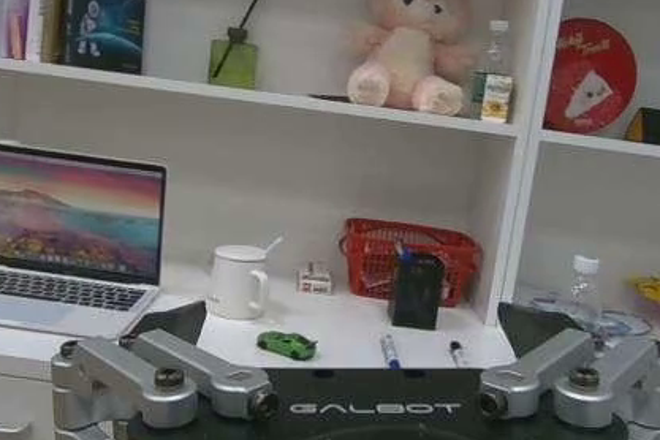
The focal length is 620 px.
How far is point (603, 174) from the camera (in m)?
1.227
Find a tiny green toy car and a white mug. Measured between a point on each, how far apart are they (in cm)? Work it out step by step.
Tiny green toy car: pixel (293, 345), depth ≈ 79.9 cm
White mug: pixel (238, 295), depth ≈ 90.4 cm
Difference in the image plane ≈ 9.6 cm
Depth difference = 90.4 − 79.9 = 10.5 cm
Distance = √(difference in the image plane² + depth difference²) = √(9.6² + 10.5²) = 14.2 cm
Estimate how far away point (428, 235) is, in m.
1.220
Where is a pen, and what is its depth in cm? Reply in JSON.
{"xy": [388, 348], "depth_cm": 86.9}
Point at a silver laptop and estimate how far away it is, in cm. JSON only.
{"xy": [68, 222], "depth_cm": 94.9}
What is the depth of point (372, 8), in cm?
114.6
